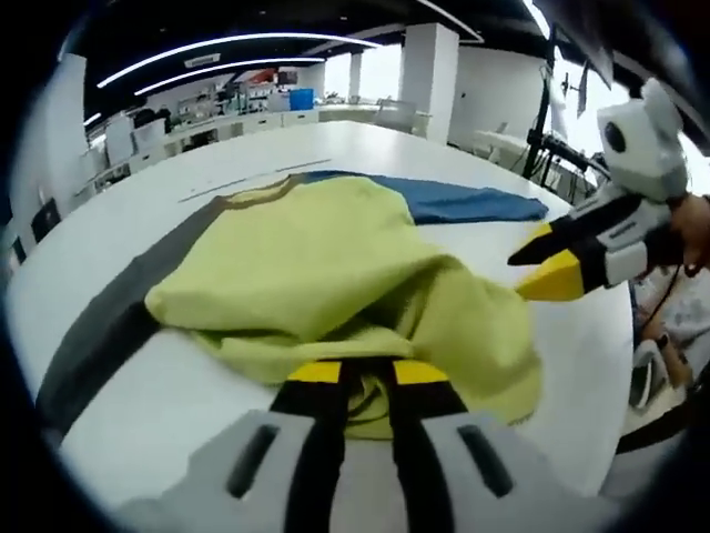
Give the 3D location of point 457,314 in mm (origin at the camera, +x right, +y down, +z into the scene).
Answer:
(50, 29, 119)

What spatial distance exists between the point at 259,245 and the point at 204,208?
0.147 metres

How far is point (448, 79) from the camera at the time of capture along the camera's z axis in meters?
3.167

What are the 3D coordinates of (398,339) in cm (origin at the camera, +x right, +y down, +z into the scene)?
(1.7, 4.0, 11.5)

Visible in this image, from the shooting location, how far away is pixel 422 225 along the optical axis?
253 millimetres

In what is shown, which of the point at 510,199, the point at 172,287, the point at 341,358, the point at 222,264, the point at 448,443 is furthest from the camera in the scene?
the point at 510,199

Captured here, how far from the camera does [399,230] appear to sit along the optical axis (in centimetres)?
22.2

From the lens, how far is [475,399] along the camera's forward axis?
0.108 meters

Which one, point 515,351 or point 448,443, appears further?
point 515,351

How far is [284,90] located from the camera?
3891 millimetres

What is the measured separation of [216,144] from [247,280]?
2.631 feet

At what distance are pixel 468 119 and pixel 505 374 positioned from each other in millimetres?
5265

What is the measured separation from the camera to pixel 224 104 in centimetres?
383.3

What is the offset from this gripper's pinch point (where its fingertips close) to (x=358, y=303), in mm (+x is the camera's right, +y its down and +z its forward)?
(-1, -27, 3)

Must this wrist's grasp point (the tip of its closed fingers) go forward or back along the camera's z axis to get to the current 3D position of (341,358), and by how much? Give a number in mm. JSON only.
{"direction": "back", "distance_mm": 20}

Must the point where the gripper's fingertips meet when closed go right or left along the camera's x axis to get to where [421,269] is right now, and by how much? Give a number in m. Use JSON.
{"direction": "right", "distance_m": 0.034}

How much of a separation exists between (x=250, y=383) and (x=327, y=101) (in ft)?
18.410

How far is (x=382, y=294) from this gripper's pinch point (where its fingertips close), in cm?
3.4

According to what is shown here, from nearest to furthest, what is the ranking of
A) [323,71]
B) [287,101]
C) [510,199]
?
[510,199] → [287,101] → [323,71]

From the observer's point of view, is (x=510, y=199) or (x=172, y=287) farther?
(x=510, y=199)

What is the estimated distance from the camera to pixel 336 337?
0.130m

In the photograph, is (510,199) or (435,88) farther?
(435,88)

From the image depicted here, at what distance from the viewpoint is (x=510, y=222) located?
0.284m

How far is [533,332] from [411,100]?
15.306ft

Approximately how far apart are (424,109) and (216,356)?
4.513 m

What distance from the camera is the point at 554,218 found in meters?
0.324

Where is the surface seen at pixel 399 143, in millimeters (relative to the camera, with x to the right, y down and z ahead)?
(98, -331, 600)
